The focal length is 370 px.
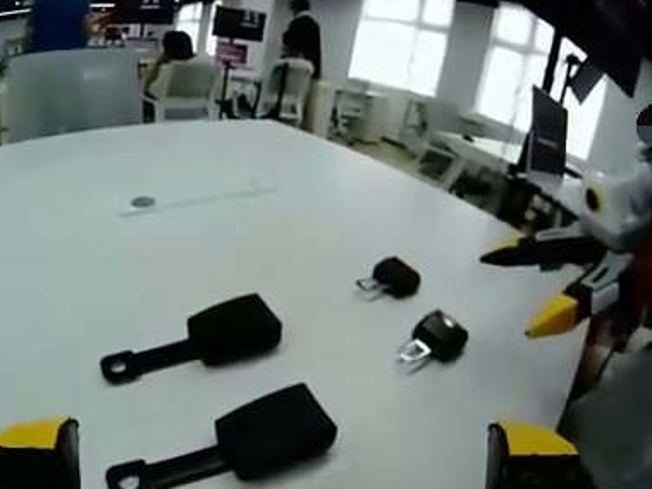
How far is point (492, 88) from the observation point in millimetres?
4147

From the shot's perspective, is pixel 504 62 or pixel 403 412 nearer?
pixel 403 412

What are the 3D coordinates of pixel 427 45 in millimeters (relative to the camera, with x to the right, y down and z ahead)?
(1539, -2849, 4573)

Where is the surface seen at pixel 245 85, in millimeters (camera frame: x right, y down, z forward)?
(-799, -1654, 3445)

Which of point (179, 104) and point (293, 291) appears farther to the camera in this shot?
point (179, 104)

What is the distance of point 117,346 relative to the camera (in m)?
0.27

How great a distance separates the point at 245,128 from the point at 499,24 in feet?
14.93

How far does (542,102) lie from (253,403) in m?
0.97

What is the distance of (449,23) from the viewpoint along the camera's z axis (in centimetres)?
425.1

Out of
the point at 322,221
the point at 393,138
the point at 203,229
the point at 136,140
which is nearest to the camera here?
the point at 203,229

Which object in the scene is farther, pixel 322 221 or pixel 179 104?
pixel 179 104

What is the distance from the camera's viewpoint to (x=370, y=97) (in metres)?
4.81

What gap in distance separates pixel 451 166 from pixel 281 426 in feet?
8.02

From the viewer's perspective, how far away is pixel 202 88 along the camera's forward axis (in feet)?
8.18

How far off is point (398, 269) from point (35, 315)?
40.6 cm

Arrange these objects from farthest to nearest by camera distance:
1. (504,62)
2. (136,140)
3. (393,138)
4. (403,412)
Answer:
(393,138) > (504,62) > (136,140) > (403,412)

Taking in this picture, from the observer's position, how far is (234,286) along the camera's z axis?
382 mm

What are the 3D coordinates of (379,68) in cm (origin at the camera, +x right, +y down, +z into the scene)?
(89.2, -273.9, 518.5)

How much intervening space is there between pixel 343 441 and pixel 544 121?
0.95 meters

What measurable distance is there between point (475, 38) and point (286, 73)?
3.00 m

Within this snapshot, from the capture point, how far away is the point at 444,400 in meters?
0.30

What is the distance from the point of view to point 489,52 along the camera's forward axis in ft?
13.20

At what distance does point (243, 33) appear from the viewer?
134.14 inches
